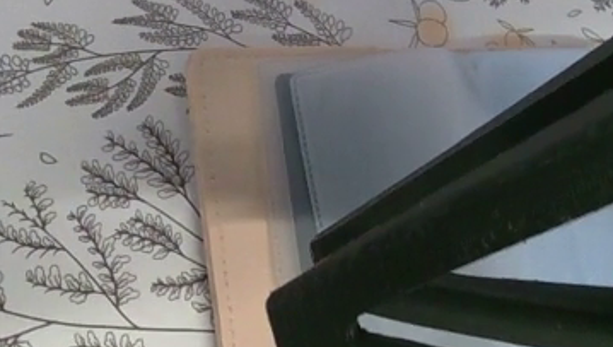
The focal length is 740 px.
closer to camera (the spot at (480, 190) vs the spot at (144, 93)):
The spot at (480, 190)
farther target (the spot at (87, 79), the spot at (395, 70)):
The spot at (395, 70)
viewer distance to the spot at (224, 226):
193 mm
distance between the spot at (436, 182) and the spot at (144, 93):
81 mm
the spot at (234, 76) camera depth:
203 mm
the spot at (234, 76) to the spot at (480, 190) straight line:
107 mm
the spot at (436, 182) camera distance:
148 mm
Euclidean distance the spot at (395, 70) to the spot at (224, 226):
72 mm
